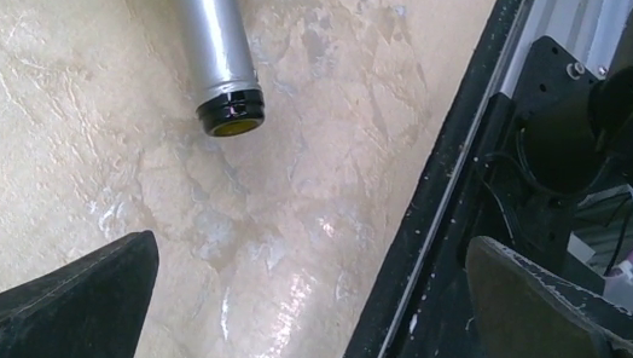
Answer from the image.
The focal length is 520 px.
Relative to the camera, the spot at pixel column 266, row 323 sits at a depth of 9.8 inches.
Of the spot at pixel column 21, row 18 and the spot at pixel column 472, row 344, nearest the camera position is the spot at pixel column 21, row 18.
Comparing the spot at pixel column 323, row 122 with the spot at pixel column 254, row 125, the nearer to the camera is the spot at pixel column 254, row 125.
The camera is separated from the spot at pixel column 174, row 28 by 10.6 inches.
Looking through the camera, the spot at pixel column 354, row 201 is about 11.3 inches away.
